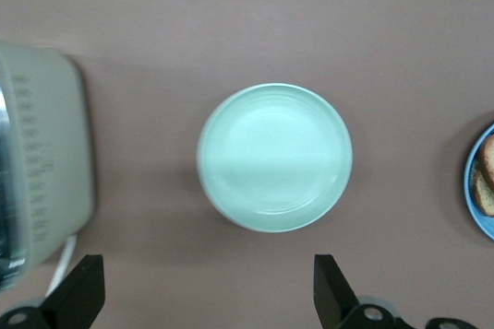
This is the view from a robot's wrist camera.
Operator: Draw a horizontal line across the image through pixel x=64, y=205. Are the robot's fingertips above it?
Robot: no
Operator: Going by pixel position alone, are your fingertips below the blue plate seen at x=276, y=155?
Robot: yes
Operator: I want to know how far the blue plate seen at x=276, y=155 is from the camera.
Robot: 48.6 centimeters
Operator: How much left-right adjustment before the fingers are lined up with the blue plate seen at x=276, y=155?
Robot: 6.9 centimeters right
